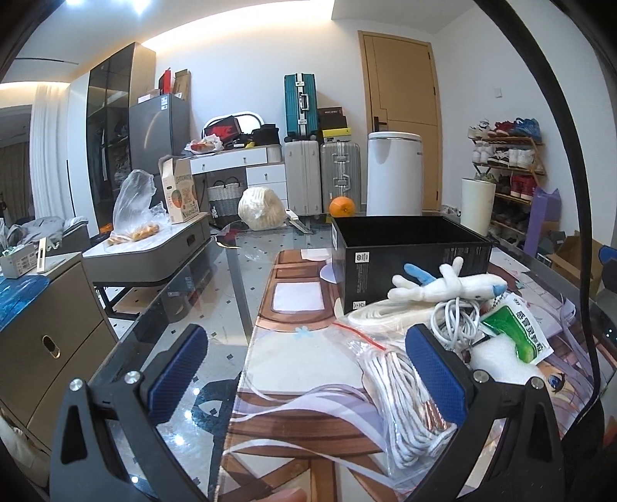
### I need to know which is nearer the camera, the surface at x=297, y=63 or the surface at x=259, y=371.
It's the surface at x=259, y=371.

### How much larger is the depth of the surface at x=259, y=145 than that of the surface at x=428, y=407? (Unit: meters)
It's 1.752 metres farther away.

### what is distance of the surface at x=423, y=269 to the camera
(Unit: meters)
I'd estimate 0.216 metres.

### Does the surface at x=349, y=75 appear deeper in the image than the surface at x=117, y=353?
yes

